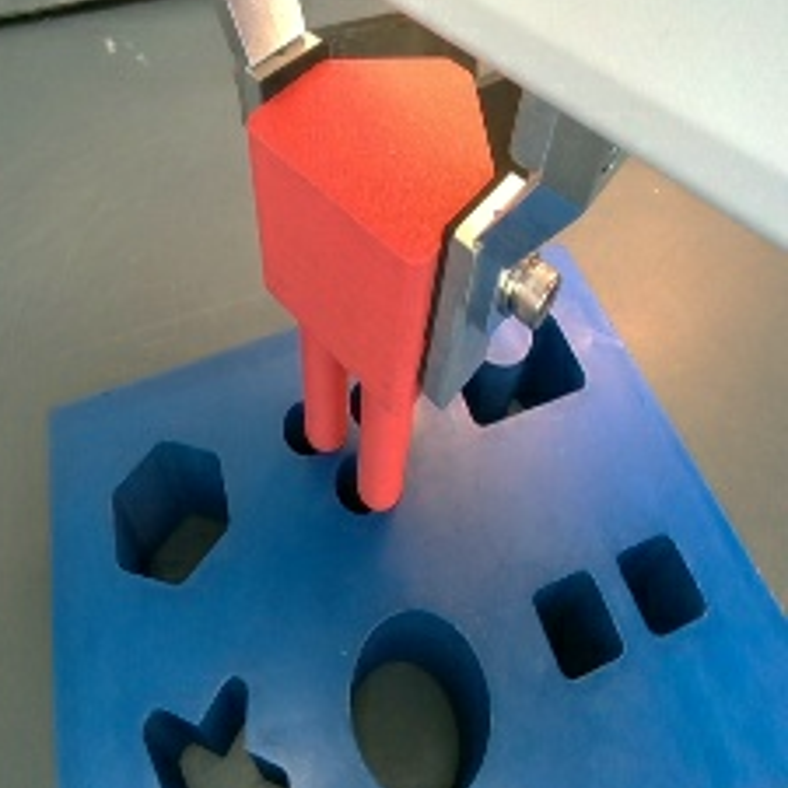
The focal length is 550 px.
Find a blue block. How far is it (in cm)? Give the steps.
Position in the image: (611, 660)
Edge pixels: (54, 544), (737, 544)
Span in pixels = 737 - 54 = 683 px
Real span ≈ 23.6 cm
Depth = focal length × real span / span in pixels = 550 × 23.6 / 683 = 19.0 cm
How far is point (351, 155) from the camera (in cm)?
12.4
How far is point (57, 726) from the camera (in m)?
0.163
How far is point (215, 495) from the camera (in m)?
0.223
